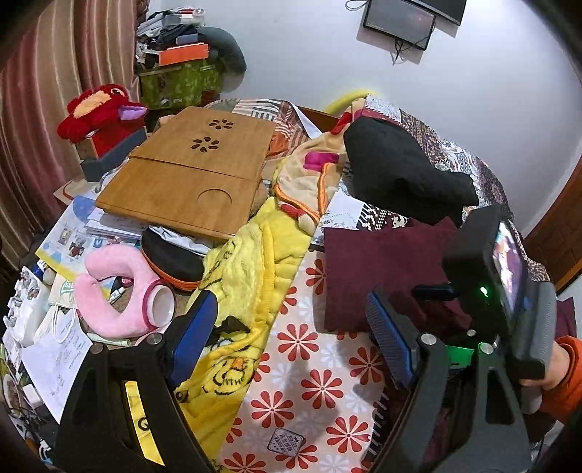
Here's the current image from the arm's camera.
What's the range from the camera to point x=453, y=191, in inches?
Approx. 11.6 inches.
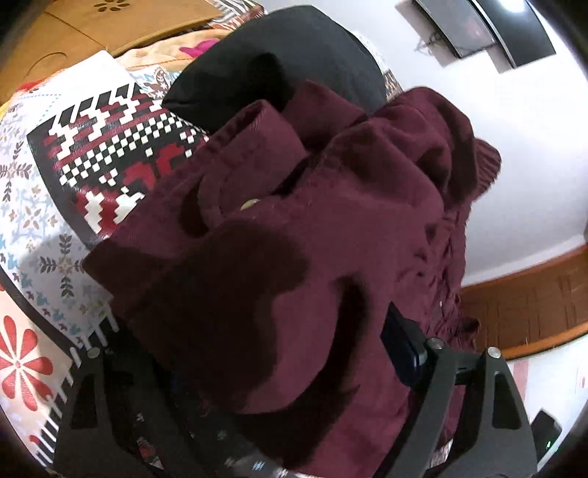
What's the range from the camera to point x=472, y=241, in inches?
Approx. 57.4 inches.
